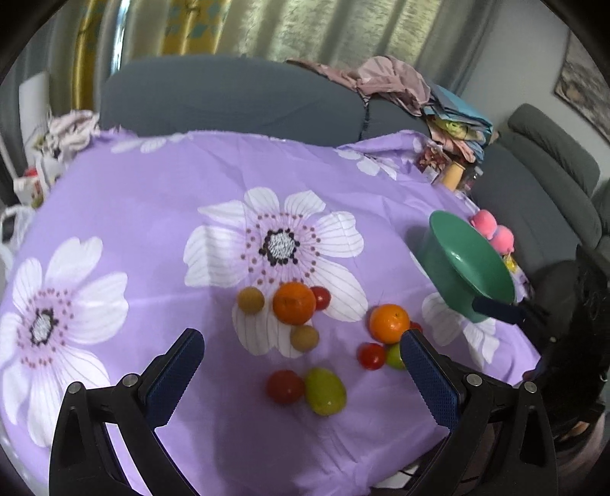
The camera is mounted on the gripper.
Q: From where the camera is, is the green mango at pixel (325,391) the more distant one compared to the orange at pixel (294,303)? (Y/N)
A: N
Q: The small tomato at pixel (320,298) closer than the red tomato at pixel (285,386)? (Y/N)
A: N
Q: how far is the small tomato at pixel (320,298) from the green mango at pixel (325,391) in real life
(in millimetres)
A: 101
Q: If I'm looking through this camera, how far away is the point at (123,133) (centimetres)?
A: 38.6
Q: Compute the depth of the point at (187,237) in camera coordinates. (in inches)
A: 9.4
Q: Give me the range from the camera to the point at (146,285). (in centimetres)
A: 20.2
